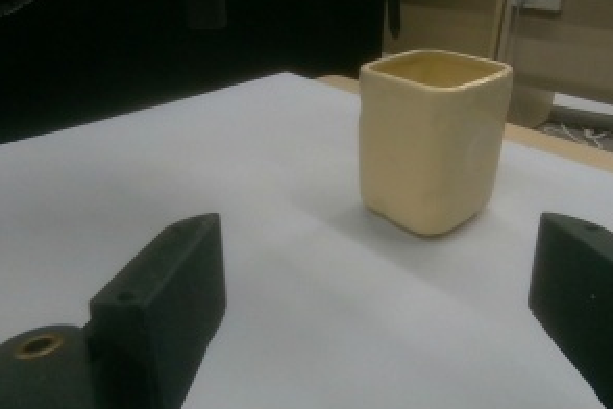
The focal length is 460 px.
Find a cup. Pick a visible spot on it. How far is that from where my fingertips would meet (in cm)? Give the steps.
Where the fingertips would meet: at (372, 236), depth ≈ 11.2 cm
Cup: at (434, 140), depth ≈ 28.3 cm
Forward = object depth - fingertip depth = 28.3 - 11.2 = 17.1 cm
Right of the fingertips ≈ 5.2 cm
Down from the fingertips ≈ -5.0 cm
Total distance = √(forward² + right² + down²) = √(17.1² + 5.2² + (-5.0)²) = 18.6 cm
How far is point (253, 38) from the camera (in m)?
1.016
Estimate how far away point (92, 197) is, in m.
0.392
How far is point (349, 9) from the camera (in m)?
1.257
